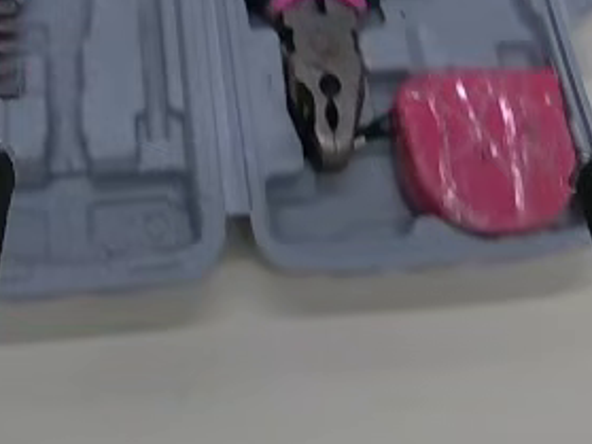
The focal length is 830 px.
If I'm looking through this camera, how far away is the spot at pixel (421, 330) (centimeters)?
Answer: 26.9 centimeters
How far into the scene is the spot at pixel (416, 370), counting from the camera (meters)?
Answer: 0.265 meters
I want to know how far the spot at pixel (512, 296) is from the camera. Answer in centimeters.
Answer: 27.7 centimeters
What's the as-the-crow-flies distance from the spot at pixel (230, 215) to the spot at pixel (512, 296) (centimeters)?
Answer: 9.6 centimeters
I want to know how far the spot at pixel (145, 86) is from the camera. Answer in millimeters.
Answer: 262 millimeters
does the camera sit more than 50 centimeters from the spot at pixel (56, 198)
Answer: Nope
